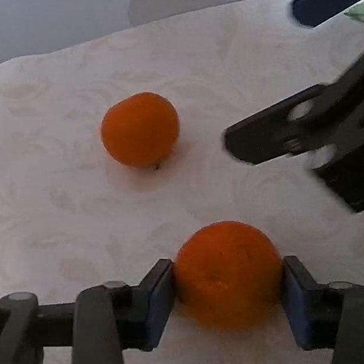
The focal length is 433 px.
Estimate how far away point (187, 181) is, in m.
0.189
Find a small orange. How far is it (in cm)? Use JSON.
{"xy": [227, 274], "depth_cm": 12.5}
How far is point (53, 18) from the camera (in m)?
1.039
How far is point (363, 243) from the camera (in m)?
0.165
